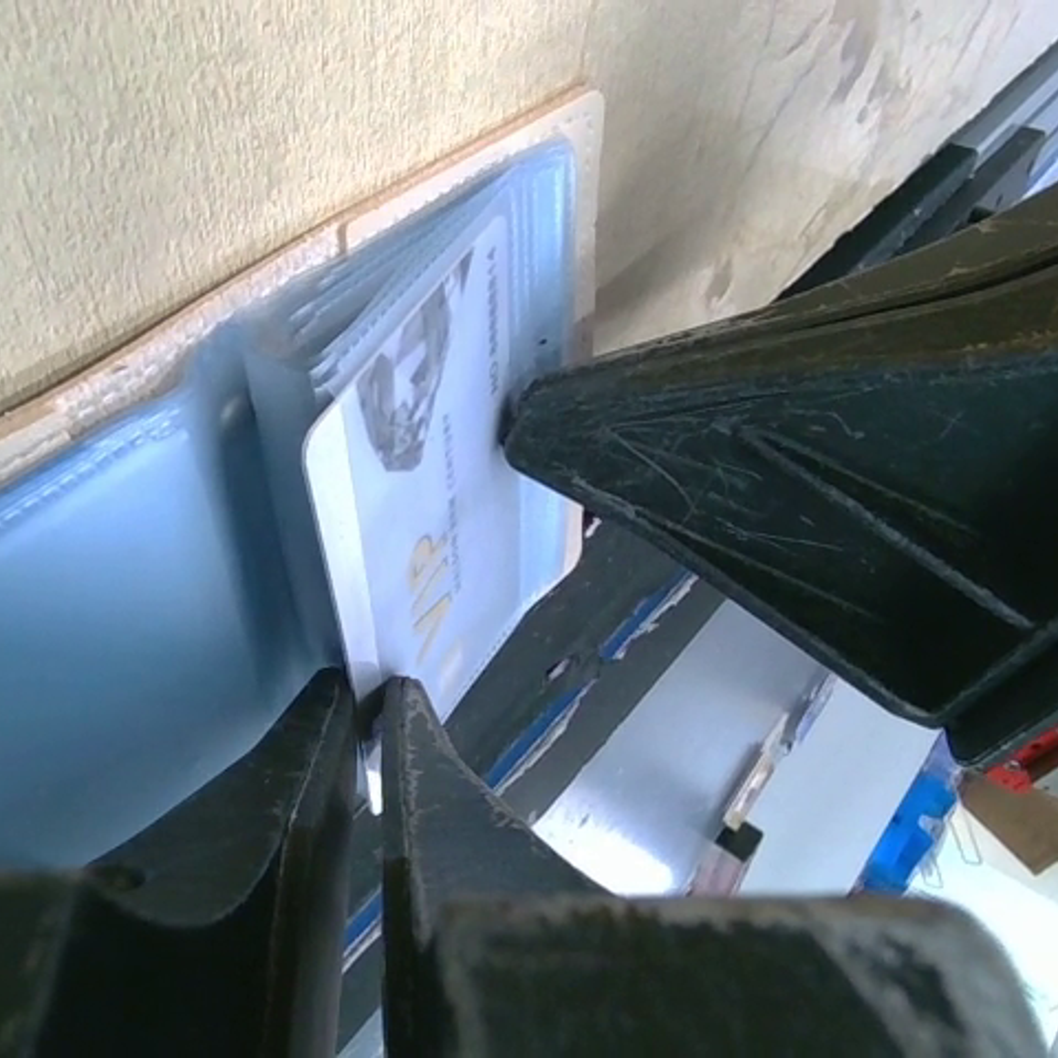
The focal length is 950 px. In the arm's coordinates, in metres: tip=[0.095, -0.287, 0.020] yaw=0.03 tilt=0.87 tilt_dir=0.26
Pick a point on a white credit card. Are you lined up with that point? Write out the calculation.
White credit card: at (435, 523)
Spot straight below the gripper: (308, 652)
Gap right in the image ≈ 0.018 m
Gap up in the image ≈ 0.023 m
Image right, in the arm's axes = (cos(yaw), sin(yaw)) = (cos(0.03), sin(0.03)) = (1.000, 0.030)
Image up, in the arm's axes = (-sin(yaw), cos(yaw)) = (-0.030, 1.000)
Move = gap right · image right + gap up · image up = 0.018 · (1.000, 0.030) + 0.023 · (-0.030, 1.000) = (0.017, 0.024) m
New position = tip + move = (0.095, -0.287) + (0.017, 0.024) = (0.112, -0.263) m
Length of the move = √(0.017² + 0.024²) = 0.029 m
Lined up (within 0.02 m)? 0.029 ≥ 0.02, so no
